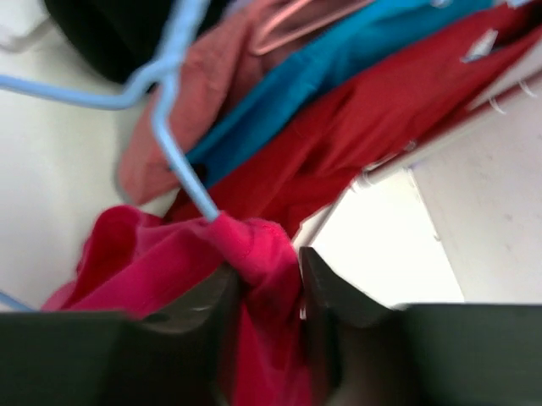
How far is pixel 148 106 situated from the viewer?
0.303 m

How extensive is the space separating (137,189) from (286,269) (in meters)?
0.264

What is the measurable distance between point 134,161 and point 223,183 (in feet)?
0.359

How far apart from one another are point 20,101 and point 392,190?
0.572m

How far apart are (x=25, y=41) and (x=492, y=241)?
0.728 metres

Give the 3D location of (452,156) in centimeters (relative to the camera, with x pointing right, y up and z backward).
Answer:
(31.4, 8.6, -58.5)

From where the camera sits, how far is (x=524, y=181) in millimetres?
501

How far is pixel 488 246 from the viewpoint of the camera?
0.565m

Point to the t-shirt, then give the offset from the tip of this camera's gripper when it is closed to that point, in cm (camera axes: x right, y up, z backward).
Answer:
(263,255), offset (-0.2, 0.5, 2.5)

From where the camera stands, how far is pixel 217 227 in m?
0.119

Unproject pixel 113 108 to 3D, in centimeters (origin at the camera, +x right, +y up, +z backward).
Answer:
(-20.3, 12.2, -41.6)

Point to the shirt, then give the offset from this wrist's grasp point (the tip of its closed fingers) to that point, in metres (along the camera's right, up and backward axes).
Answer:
(178, 264), offset (-0.042, -0.003, -0.001)

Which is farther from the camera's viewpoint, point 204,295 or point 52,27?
point 52,27

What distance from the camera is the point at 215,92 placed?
9.77 inches

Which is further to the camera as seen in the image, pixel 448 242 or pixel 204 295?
pixel 448 242

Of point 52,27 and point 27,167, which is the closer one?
point 27,167

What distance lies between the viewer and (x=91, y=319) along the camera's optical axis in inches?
1.36

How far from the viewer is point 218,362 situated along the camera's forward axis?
0.084m

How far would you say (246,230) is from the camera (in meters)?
0.125
